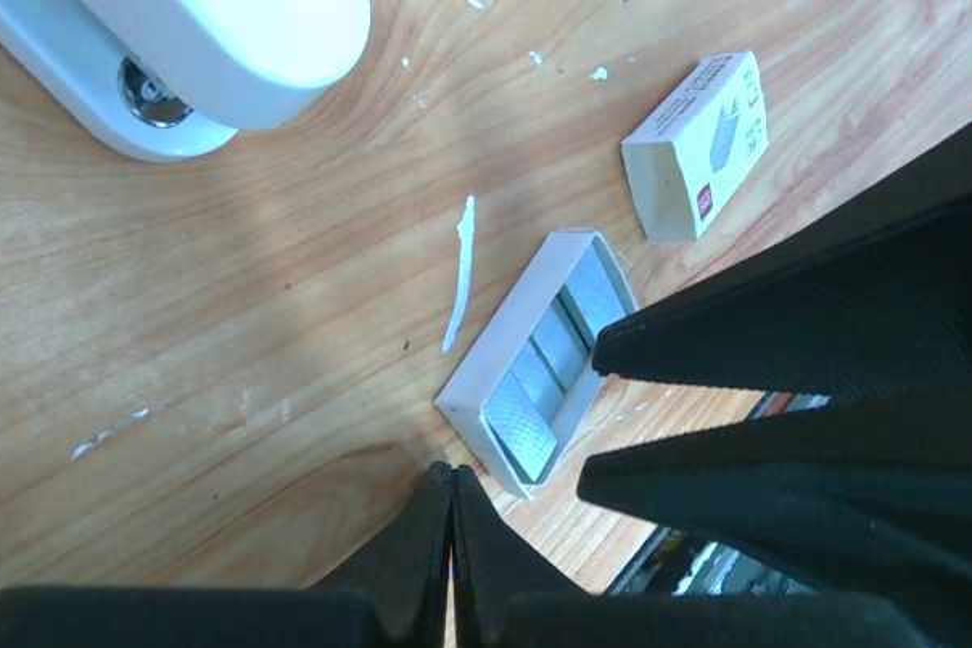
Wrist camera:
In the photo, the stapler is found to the left of the gripper.
